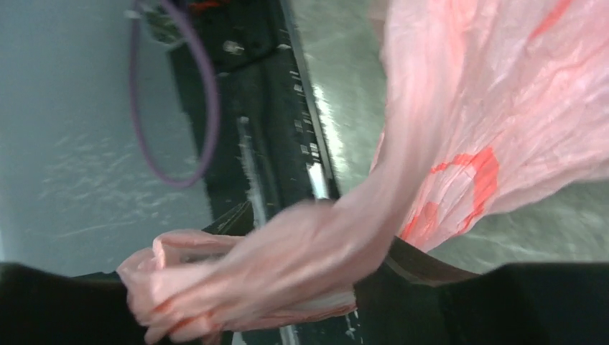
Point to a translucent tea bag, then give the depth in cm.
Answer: translucent tea bag not found
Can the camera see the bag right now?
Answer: yes
